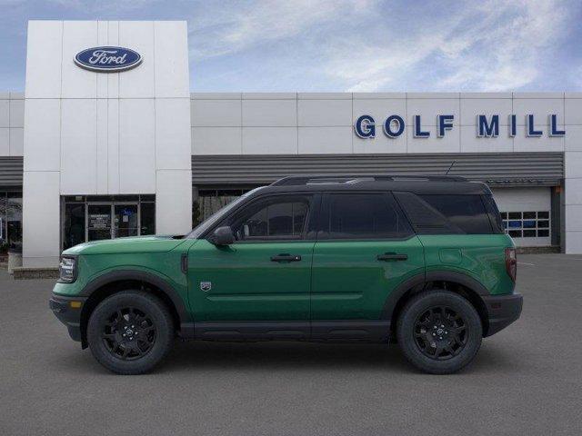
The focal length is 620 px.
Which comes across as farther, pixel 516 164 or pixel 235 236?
pixel 516 164

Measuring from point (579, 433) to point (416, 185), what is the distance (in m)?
2.75

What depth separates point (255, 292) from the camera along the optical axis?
5.82 metres

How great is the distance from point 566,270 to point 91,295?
16166 millimetres

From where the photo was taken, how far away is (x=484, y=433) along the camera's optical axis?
13.9 feet

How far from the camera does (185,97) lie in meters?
19.9

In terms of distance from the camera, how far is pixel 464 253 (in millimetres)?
5906

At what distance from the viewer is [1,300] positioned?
12086mm

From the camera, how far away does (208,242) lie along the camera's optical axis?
19.4 feet

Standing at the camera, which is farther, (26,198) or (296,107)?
(296,107)

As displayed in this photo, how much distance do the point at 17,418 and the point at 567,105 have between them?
27.3 m

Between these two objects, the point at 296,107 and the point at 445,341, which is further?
the point at 296,107

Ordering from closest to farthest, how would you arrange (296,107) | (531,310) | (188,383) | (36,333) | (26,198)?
(188,383) → (36,333) → (531,310) → (26,198) → (296,107)

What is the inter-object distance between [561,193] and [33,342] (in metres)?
25.2

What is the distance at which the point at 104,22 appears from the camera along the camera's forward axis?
20594mm

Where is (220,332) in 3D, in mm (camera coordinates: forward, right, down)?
(5852, -670, 1094)

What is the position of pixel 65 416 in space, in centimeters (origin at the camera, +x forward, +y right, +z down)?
(465, -170, 150)

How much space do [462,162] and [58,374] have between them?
23.1 metres

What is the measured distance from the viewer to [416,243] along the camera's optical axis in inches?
233

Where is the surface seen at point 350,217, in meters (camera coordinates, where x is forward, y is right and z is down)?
(6.05, 0.59, 0.00)

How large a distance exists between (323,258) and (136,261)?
1.78 metres

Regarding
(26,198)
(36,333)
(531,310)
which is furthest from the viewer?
(26,198)

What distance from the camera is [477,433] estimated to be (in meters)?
4.25
